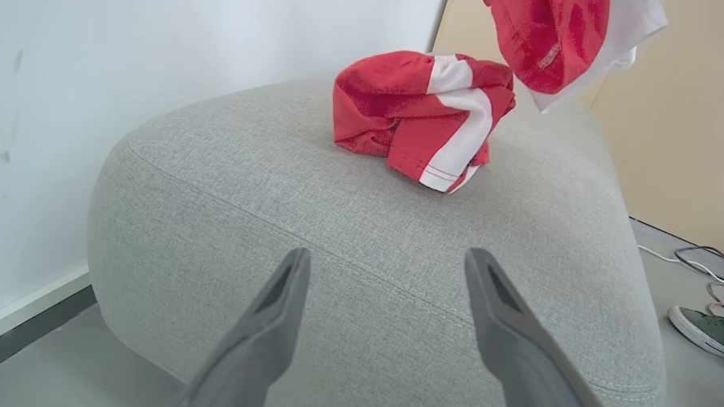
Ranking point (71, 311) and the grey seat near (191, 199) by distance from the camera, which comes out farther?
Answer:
Point (71, 311) is further.
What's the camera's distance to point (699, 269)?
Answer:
Point (699, 269) sits about 113.4 cm away.
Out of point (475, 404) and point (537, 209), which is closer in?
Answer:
Going with point (475, 404).
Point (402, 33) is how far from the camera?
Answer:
The camera is 117.8 cm from point (402, 33).
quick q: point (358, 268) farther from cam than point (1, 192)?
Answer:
no
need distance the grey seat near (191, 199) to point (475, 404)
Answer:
They're about 26.9 cm apart.
